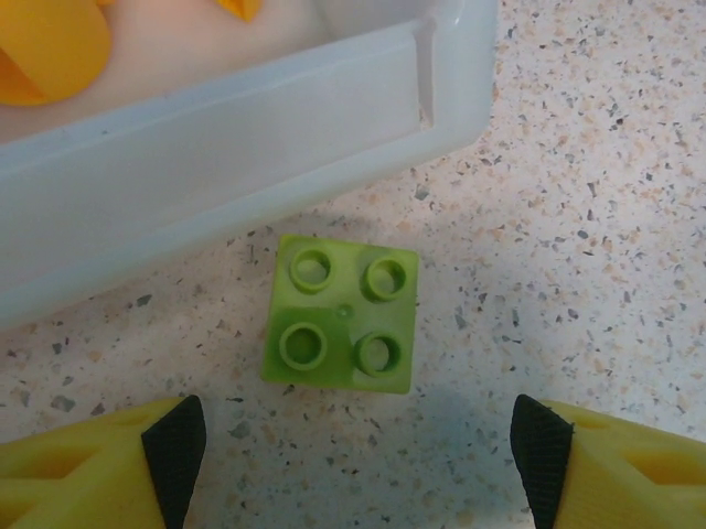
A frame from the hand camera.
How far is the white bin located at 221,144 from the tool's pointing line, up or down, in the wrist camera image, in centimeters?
5.7 cm up

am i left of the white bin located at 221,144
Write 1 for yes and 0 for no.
0

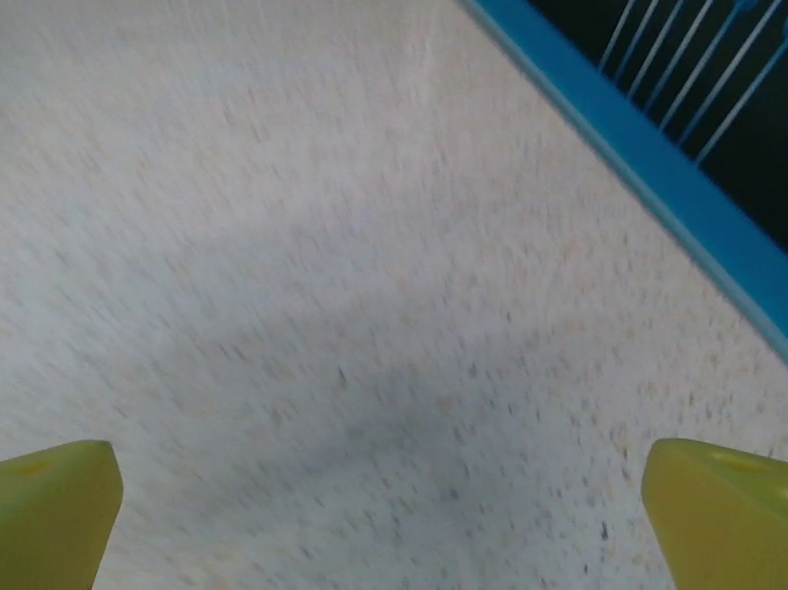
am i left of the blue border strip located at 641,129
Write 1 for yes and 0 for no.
1

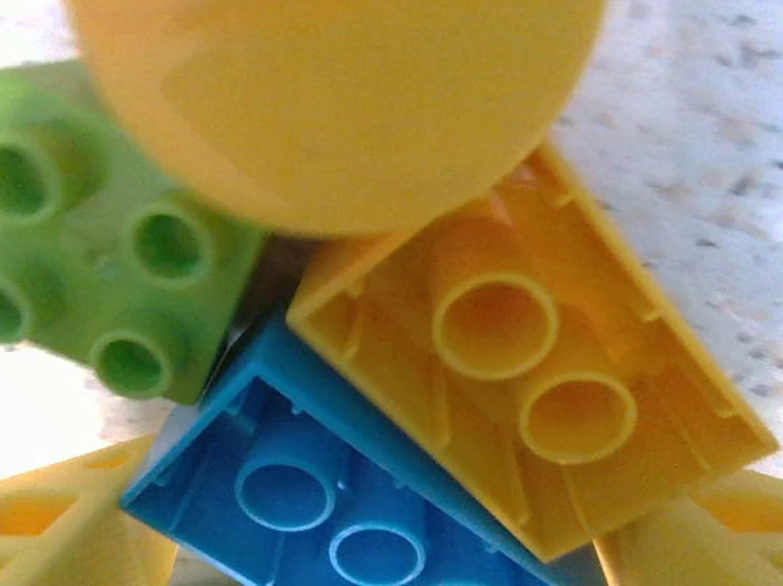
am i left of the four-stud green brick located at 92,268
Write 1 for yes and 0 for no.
0

